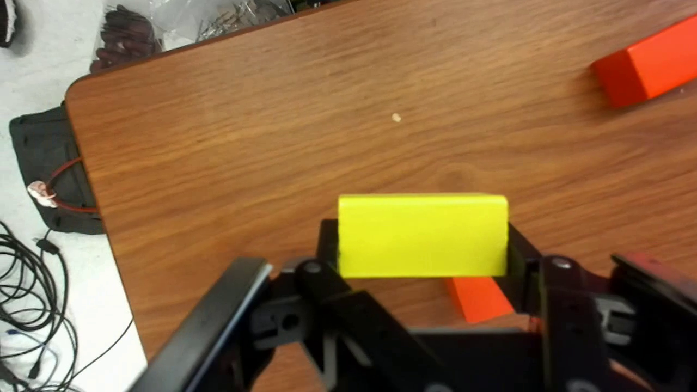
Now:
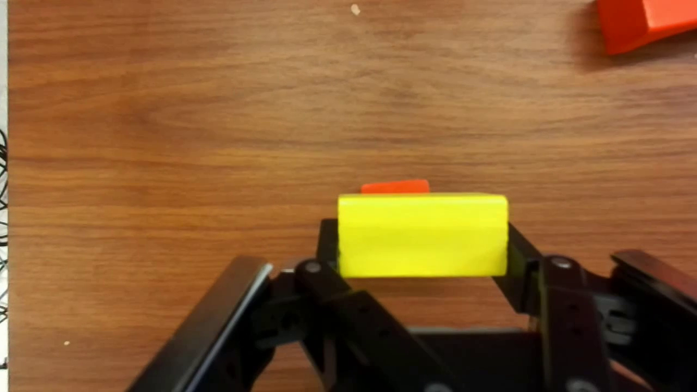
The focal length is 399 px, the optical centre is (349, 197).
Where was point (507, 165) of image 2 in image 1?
[549, 215]
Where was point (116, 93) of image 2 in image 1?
[207, 237]
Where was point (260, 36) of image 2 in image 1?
[318, 159]
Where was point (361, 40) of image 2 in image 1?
[405, 141]
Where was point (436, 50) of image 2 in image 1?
[470, 136]
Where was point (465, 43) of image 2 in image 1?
[492, 124]
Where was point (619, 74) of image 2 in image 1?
[623, 120]
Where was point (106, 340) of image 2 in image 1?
out of view
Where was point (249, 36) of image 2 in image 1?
[309, 161]
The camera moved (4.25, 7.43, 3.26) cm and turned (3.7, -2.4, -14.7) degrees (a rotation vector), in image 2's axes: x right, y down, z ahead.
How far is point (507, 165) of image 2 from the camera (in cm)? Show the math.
Match in image 1: (549, 215)
Lens distortion: small
Corrected for the turn = (549, 215) rotated by (-3.7, 2.4, 14.7) degrees = (557, 295)
Parallax in y = 295 - 165 = 130 px
Pixels from centre = 295 - 197 = 98 px
Depth = (focal length * move down - pixels from centre * move ahead) / parallax = (399 * 7.43 - 98 * 3.26) / 130 = (2964.57 - 319.48) / 130 = 2645.09 / 130 = 20.3 cm
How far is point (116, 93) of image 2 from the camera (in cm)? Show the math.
Match in image 1: (207, 237)
Lens distortion: small
Corrected for the turn = (207, 237) rotated by (-3.7, 2.4, 14.7) degrees = (216, 227)
Parallax in y = 227 - 93 = 134 px
Pixels from centre = 227 - 197 = 30 px
Depth = (focal length * move down - pixels from centre * move ahead) / parallax = (399 * 7.43 - 30 * 3.26) / 134 = (2964.57 - 97.8) / 134 = 2866.77 / 134 = 21.4 cm
